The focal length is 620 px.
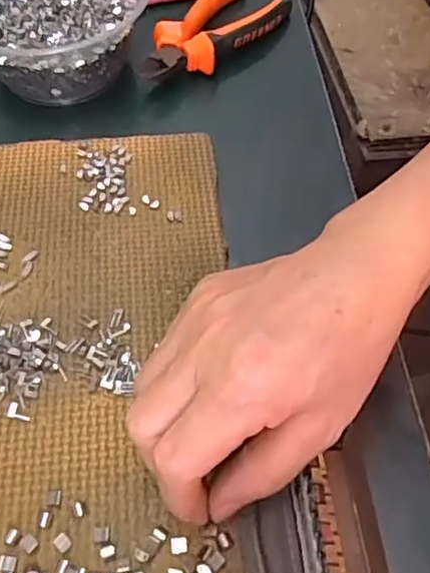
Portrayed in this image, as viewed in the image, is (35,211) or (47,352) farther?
(35,211)

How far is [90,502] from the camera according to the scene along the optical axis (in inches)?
11.12

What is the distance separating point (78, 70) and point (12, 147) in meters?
0.067

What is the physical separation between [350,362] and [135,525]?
0.115m

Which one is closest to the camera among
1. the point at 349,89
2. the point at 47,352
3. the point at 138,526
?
the point at 138,526

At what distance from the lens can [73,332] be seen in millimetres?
325

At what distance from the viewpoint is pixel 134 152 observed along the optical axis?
1.273ft

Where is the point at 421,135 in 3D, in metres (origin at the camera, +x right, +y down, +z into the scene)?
(0.152, -0.112, 0.448)

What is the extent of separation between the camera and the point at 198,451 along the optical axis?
241 millimetres

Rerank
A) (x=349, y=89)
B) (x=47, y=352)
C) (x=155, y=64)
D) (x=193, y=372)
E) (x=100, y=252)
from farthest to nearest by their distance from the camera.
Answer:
(x=349, y=89), (x=155, y=64), (x=100, y=252), (x=47, y=352), (x=193, y=372)

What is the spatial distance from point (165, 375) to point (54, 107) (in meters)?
0.257

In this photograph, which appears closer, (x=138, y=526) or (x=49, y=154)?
(x=138, y=526)

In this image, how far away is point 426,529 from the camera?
0.286m

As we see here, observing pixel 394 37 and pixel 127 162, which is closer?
pixel 127 162

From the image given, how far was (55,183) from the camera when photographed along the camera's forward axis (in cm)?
37.7

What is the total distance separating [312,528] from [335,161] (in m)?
0.224

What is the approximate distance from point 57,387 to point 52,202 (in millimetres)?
117

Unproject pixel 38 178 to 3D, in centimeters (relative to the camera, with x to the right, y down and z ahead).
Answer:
(-10.9, -6.8, 37.9)

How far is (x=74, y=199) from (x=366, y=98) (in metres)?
0.242

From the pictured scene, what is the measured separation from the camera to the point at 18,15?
1.411ft

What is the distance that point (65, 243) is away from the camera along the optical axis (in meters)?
0.353

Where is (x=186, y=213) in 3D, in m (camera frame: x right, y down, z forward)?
(-0.017, -0.044, 0.365)

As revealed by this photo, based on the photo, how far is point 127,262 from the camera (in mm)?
347
